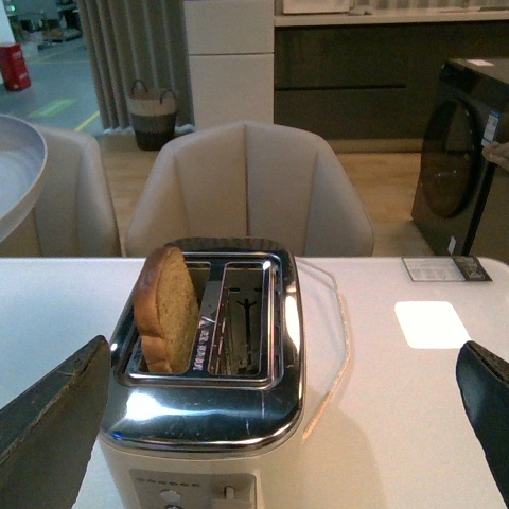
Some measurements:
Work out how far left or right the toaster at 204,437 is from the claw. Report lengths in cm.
left by 3.5 cm

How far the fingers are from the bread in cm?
about 23.0 cm

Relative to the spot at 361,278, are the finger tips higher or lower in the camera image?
lower

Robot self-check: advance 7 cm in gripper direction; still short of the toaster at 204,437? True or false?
true

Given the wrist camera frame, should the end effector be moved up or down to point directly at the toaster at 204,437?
down

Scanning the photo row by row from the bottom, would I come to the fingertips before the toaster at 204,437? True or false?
false

